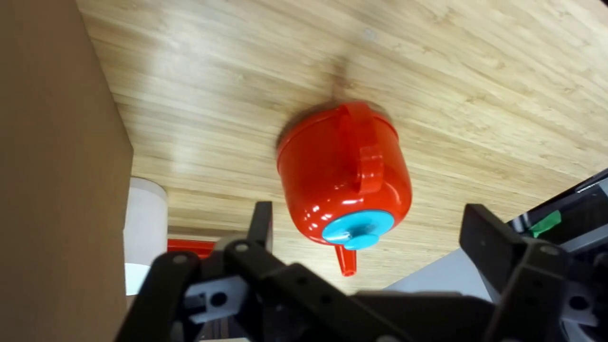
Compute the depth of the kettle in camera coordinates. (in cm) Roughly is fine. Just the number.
25
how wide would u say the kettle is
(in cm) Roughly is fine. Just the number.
10
